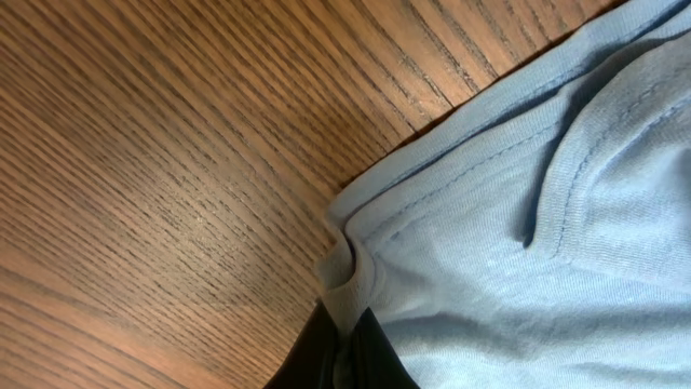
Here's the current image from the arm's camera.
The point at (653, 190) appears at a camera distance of 11.0 cm.
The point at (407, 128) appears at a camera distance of 10.9 cm.
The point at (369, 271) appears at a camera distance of 12.0 cm.
